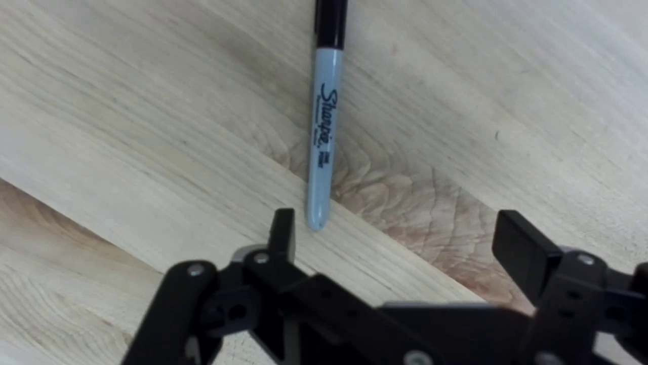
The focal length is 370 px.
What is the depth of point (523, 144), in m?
0.186
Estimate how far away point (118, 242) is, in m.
0.196
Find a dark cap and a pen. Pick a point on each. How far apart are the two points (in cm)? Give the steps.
Dark cap: at (329, 41), depth ≈ 16.5 cm
Pen: at (327, 66), depth ≈ 16.7 cm
Difference across the image ≈ 1.1 cm
Depth difference = 16.7 - 16.5 = 0.2 cm
Distance = sqrt(difference across the image^2 + depth difference^2) = sqrt(1.1^2 + 0.2^2) = 1.1 cm
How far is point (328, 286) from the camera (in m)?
0.094
